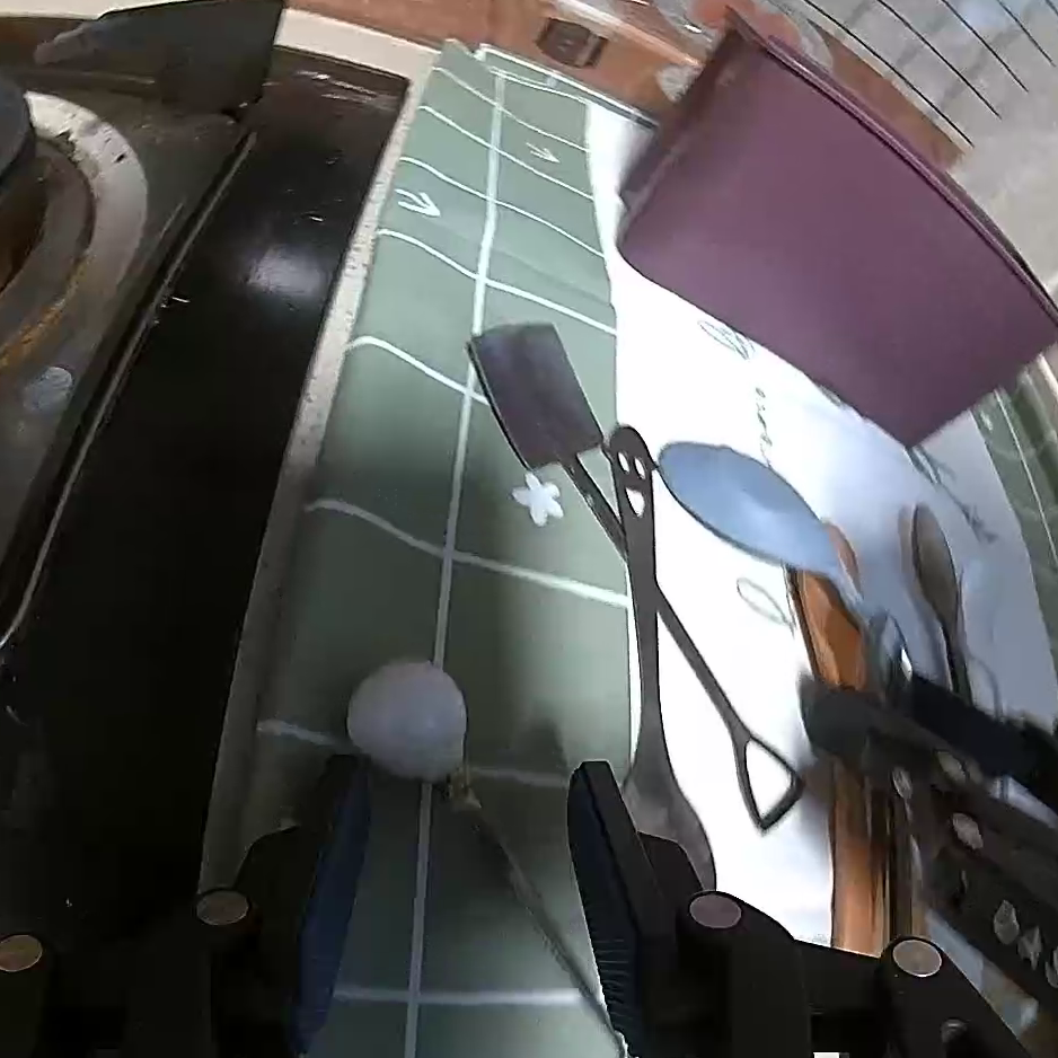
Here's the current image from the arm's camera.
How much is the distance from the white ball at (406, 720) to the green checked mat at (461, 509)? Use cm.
It's about 5.7 centimetres.
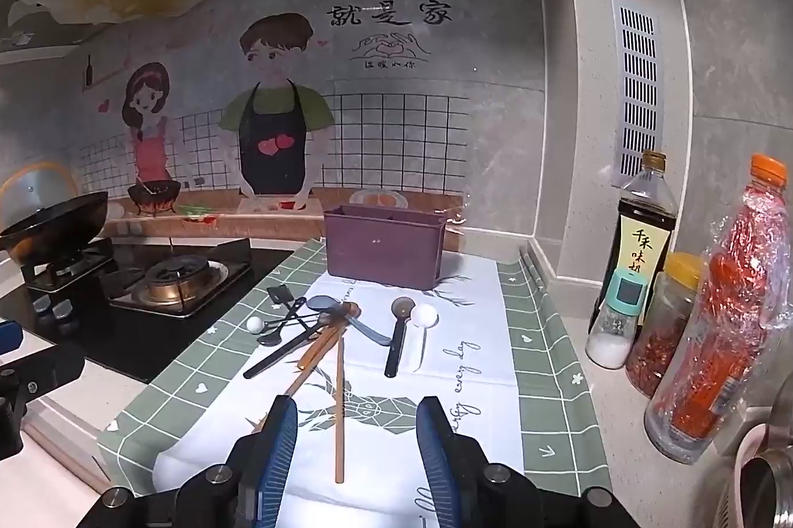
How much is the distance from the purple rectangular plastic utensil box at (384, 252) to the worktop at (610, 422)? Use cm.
It's about 39.0 centimetres.
